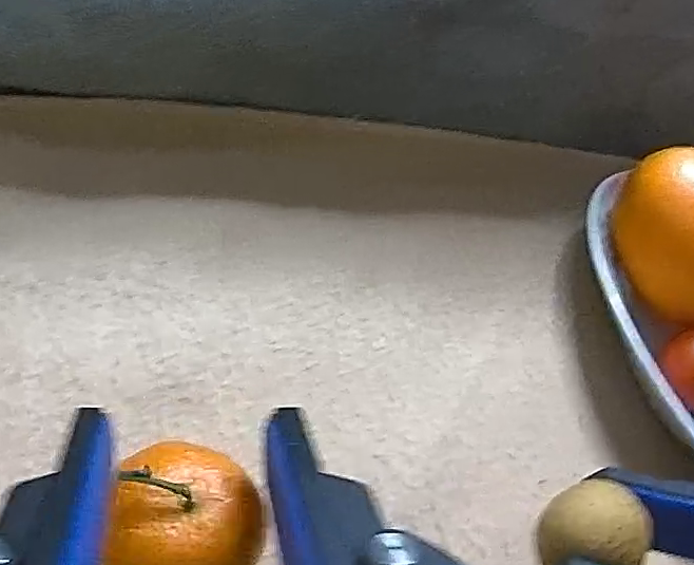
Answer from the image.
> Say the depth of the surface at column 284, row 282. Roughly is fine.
About 0.20m.
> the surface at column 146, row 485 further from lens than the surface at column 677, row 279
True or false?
False.
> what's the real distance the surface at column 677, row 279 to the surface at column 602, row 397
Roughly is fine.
About 0.05m.
